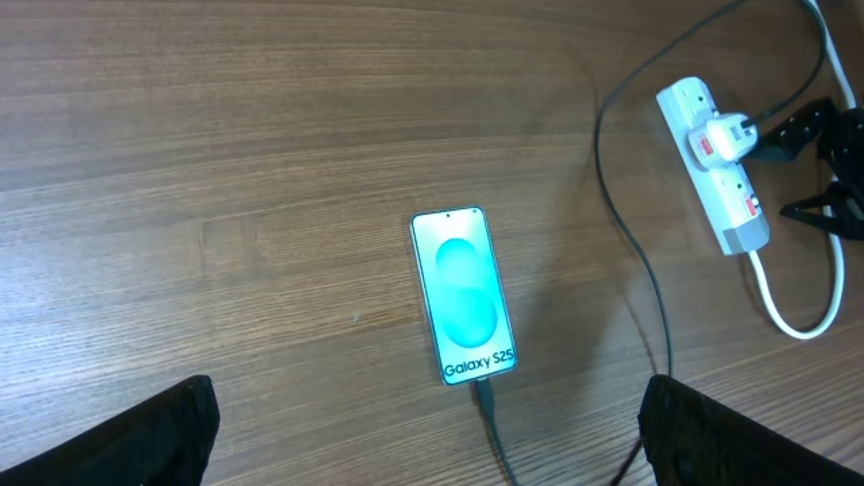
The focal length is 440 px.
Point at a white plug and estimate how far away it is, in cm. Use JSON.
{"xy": [721, 139], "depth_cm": 44.9}
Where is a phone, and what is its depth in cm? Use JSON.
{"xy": [463, 292], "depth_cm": 37.8}
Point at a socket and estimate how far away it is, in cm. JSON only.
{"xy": [721, 182], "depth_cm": 48.0}
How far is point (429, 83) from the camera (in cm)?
41.8
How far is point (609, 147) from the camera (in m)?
0.472
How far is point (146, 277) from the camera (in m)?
0.313
